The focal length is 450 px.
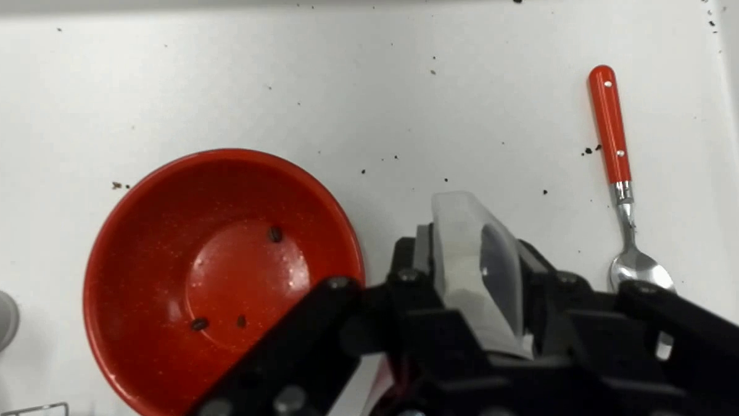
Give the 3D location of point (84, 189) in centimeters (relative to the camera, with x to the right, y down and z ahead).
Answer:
(-20.9, -1.4, 33.6)

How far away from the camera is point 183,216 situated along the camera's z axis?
30.5 cm

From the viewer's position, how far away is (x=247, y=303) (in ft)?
1.047

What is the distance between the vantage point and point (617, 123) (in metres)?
0.314

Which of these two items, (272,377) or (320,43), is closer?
(272,377)

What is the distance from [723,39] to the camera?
33.0cm

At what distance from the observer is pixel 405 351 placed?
0.098 meters

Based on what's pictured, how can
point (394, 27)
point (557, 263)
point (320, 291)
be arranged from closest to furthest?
point (320, 291) → point (557, 263) → point (394, 27)

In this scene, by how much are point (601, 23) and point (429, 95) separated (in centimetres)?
14.0

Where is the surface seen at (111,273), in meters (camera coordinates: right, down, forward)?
(-0.159, 0.041, 0.281)

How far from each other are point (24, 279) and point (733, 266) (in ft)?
1.637

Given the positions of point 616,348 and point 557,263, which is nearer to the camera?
point 616,348

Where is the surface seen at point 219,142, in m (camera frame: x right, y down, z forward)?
(-0.111, -0.048, 0.336)

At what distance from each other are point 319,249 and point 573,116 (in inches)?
8.13

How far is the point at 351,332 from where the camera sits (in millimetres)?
115

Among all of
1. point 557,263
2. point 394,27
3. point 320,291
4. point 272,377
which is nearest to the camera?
point 272,377

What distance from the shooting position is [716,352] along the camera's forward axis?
4.01 inches

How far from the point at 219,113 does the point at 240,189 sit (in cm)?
7.4

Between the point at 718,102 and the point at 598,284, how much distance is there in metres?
0.162

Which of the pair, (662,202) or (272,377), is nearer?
(272,377)

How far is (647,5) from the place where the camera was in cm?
33.6

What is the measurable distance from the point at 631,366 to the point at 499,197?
0.241 m

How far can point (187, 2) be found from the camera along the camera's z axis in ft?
1.133
